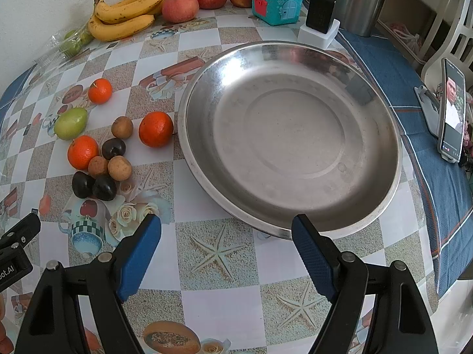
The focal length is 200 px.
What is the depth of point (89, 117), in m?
0.230
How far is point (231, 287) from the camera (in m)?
0.144
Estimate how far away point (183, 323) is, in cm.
13.0
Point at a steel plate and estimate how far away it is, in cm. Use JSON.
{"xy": [284, 132], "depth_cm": 20.1}
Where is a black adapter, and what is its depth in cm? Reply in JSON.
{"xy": [320, 5], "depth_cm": 19.6}
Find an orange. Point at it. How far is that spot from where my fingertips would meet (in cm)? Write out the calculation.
Where the fingertips would meet: pixel (226, 219), depth: about 12.9 cm
Orange: pixel (156, 127), depth: about 17.7 cm
Ahead = object depth - fingertip depth = 17.7 - 12.9 = 4.8 cm
Right of the fingertips: about -6.5 cm
Down from the fingertips: about -7.1 cm
Distance = sqrt(ahead^2 + right^2 + down^2) = sqrt(4.8^2 + (-6.5)^2 + (-7.1)^2) = 10.8 cm
